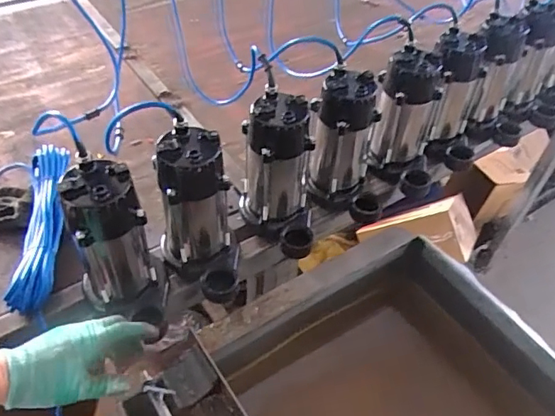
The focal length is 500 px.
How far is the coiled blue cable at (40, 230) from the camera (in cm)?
81.8
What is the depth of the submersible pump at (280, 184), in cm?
79.0
